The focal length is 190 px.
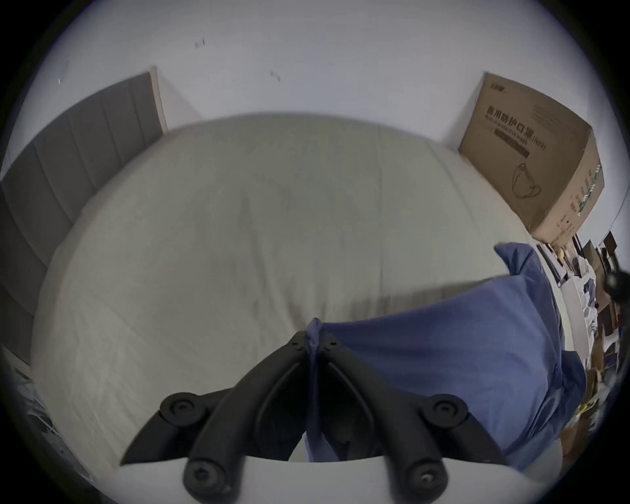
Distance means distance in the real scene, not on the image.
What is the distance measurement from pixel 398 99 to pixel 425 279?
0.804 meters

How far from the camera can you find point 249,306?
0.170 metres

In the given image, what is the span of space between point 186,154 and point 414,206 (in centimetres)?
55.4

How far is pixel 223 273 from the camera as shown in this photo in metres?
0.188

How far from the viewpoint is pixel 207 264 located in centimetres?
19.2

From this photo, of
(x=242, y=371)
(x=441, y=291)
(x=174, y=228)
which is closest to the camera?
(x=242, y=371)

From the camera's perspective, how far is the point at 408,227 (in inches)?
9.99

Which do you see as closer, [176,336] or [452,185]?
[176,336]

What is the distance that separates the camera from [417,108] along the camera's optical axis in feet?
1.896

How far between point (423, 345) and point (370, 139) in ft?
1.812

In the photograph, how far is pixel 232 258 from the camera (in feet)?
0.655

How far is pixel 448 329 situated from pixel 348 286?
120 mm

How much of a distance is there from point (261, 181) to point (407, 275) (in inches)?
10.40

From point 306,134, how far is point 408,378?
1.839ft

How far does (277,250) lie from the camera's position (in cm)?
21.1

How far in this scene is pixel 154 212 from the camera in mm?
239

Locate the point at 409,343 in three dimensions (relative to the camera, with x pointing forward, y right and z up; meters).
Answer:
(0.143, 0.086, -0.083)

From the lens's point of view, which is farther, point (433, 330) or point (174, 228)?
point (174, 228)

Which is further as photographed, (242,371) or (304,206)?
(304,206)

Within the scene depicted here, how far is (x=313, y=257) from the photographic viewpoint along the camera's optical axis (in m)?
0.209

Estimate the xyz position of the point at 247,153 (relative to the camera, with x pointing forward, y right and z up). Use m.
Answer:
(0.362, -0.151, 0.222)

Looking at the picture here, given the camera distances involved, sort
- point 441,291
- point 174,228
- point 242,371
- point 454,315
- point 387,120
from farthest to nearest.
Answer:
point 387,120
point 174,228
point 441,291
point 454,315
point 242,371

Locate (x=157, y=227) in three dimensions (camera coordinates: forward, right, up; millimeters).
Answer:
(220, -246, 40)
